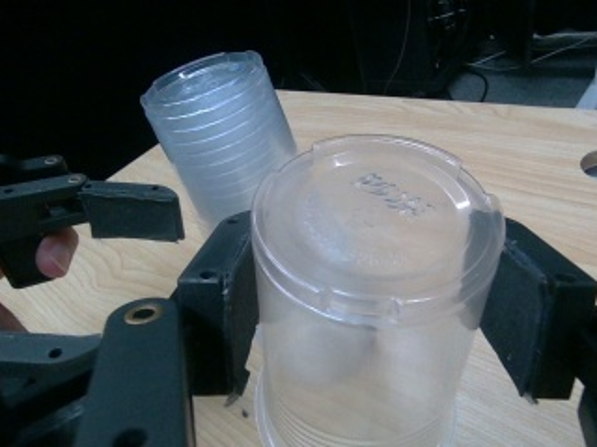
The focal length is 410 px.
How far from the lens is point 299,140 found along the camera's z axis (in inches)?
19.36

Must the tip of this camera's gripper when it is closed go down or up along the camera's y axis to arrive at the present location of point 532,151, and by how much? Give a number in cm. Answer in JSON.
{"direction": "up", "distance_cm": 7.1}

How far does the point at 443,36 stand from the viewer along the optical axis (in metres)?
1.628

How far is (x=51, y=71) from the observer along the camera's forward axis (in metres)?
1.010

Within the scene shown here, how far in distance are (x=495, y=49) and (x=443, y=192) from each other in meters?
2.111

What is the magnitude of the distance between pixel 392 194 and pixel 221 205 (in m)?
0.097

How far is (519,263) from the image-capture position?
76mm

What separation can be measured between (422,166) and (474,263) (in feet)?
0.088

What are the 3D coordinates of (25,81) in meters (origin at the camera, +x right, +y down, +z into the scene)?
(-0.627, -0.329, 0.971)

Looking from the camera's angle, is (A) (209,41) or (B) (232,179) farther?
(A) (209,41)

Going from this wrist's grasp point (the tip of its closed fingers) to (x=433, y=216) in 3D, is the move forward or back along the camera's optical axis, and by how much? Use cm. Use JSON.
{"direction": "back", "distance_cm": 3.0}

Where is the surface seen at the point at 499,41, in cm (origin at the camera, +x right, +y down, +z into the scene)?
(91.4, -83.0, 177.9)

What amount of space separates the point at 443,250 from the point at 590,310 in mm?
27

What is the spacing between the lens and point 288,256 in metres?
0.075

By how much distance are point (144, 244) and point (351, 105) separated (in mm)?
304

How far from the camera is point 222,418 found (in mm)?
251

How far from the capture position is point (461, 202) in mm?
83

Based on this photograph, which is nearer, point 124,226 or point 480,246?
point 480,246

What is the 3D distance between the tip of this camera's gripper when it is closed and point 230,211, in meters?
0.073

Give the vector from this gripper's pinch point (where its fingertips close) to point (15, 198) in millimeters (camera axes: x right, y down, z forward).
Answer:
(-126, -16, 53)

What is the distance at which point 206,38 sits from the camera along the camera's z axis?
4.378ft

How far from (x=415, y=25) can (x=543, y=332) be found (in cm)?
154.1

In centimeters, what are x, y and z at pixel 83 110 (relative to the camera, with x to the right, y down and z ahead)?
(-56.1, -29.6, 109.5)

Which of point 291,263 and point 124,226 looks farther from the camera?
point 124,226

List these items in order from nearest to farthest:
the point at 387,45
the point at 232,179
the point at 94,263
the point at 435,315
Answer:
the point at 435,315, the point at 232,179, the point at 94,263, the point at 387,45

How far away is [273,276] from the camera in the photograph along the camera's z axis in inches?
2.94

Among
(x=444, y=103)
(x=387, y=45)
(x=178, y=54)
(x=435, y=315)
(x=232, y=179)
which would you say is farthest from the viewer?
(x=387, y=45)
